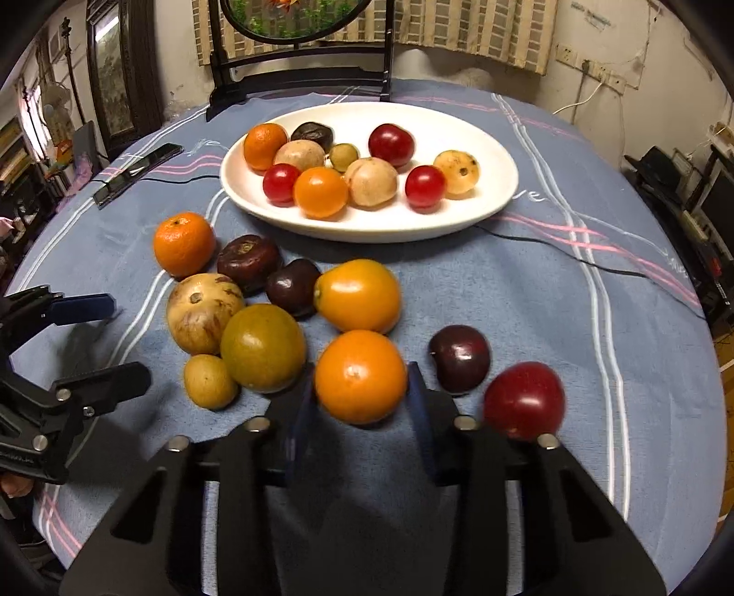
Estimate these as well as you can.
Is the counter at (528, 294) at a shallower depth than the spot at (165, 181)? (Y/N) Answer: Y.
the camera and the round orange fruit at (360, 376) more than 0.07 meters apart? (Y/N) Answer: Y.
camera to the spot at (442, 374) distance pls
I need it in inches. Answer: 4.6 inches.
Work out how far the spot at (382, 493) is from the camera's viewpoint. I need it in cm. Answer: 9.7 centimeters.
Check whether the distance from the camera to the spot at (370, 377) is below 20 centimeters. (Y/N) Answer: Y.
